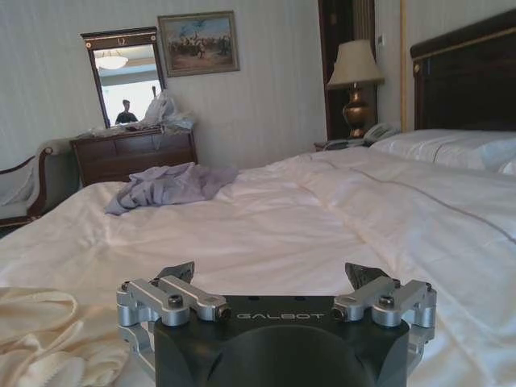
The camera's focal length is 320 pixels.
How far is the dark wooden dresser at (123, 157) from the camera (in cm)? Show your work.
Physical size ≈ 112.3 cm
Edge pixels: (78, 163), (194, 148)
Size in the image = sqrt((194 - 78)^2 + (163 - 148)^2) = 117 px
Distance from the camera = focal length * physical size / size in the image = 320 * 112.3 / 117 = 307.1 cm
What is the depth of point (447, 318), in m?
0.401
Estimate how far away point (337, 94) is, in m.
3.594
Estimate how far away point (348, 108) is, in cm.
249.4
